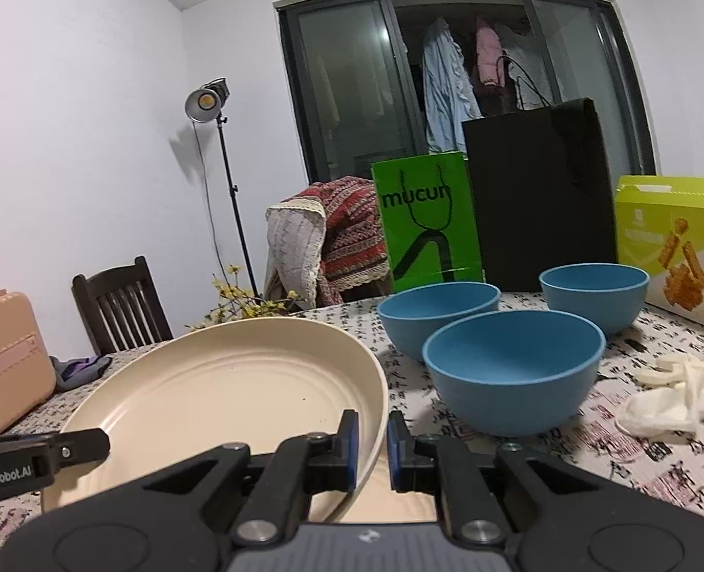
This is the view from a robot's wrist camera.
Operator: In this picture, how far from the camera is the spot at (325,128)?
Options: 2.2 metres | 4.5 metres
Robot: 2.2 metres
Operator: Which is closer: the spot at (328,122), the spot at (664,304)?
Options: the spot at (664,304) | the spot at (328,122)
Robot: the spot at (664,304)
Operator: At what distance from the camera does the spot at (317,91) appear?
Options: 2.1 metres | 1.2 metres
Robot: 2.1 metres
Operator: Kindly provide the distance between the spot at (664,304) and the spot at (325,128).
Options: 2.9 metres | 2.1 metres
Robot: 2.1 metres
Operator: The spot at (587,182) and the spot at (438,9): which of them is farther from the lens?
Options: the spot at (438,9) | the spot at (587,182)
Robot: the spot at (438,9)
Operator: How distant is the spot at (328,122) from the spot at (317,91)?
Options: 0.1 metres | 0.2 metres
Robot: 0.2 metres
